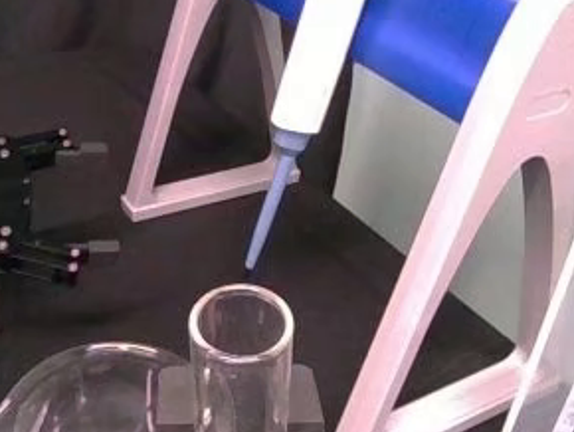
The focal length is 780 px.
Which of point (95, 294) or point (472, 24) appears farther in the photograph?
point (95, 294)

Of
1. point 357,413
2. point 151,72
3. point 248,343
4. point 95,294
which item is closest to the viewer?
point 248,343

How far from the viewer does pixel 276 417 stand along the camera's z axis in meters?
0.141

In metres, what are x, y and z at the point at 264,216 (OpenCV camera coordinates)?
(-0.015, 0.000, 0.482)

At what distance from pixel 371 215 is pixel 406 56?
0.728 meters

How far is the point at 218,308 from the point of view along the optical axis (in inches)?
5.58

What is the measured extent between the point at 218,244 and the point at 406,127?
18.13 inches

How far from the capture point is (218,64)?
98.9 centimetres

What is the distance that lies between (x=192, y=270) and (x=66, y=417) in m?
0.252

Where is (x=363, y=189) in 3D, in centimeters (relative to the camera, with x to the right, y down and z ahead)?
(10.5, -4.0, 113.2)

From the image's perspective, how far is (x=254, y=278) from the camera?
0.602 meters

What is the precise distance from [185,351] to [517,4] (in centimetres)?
31.0

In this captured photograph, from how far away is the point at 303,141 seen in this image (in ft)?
1.495

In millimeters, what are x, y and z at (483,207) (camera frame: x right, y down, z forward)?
(91, -5, 385)

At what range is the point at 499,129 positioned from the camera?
1.182 feet

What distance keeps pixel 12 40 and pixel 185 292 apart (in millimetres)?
450

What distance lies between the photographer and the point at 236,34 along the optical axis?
973 mm

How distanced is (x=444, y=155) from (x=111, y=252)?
60.3cm

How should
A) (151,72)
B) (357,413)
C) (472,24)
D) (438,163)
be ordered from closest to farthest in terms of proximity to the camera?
(472,24) < (357,413) < (151,72) < (438,163)

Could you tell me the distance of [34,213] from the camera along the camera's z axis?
62.8 cm

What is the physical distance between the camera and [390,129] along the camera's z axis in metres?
1.044

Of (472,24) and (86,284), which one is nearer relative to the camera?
(472,24)

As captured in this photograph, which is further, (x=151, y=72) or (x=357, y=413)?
(x=151, y=72)
